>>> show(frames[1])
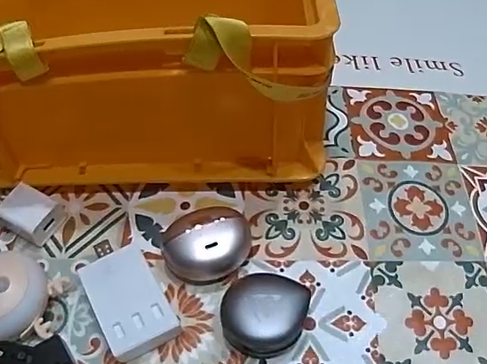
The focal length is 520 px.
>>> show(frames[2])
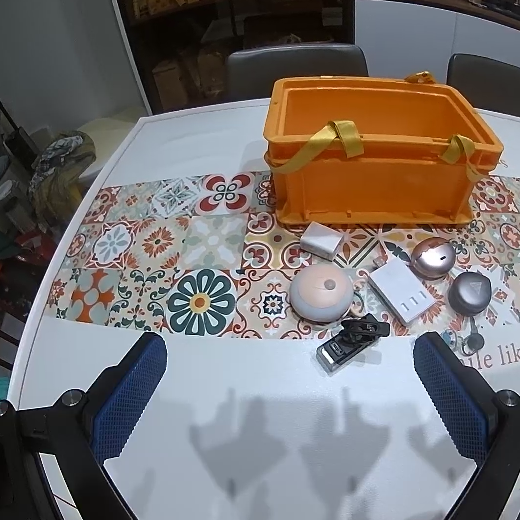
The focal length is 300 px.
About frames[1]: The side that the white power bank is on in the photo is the left.
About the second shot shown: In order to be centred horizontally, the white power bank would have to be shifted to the left.
